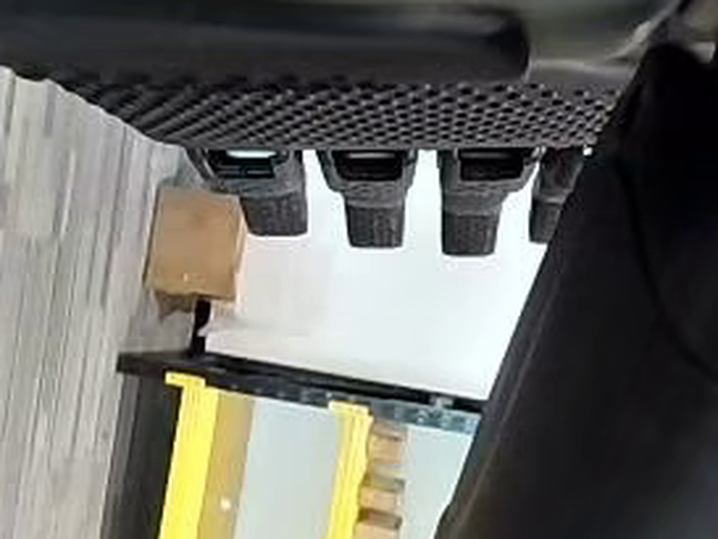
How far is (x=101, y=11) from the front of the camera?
0.061 meters

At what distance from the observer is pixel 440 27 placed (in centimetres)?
5.9

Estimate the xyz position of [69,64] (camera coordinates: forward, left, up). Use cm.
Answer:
(7.0, 2.4, 1.7)

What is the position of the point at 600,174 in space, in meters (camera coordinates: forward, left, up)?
(0.060, -0.019, 0.007)

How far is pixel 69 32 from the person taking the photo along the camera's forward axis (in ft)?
0.209

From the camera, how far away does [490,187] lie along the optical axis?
14.3 cm

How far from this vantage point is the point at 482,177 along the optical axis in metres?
0.139

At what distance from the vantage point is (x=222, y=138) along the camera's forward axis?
108mm

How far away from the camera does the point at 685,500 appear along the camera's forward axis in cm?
5.6

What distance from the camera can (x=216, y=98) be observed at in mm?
91

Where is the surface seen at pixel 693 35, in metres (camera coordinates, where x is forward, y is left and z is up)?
(0.056, -0.024, 0.017)

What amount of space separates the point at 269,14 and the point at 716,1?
0.103ft

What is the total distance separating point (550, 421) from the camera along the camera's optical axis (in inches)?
2.46

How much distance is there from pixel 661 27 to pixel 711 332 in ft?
0.072
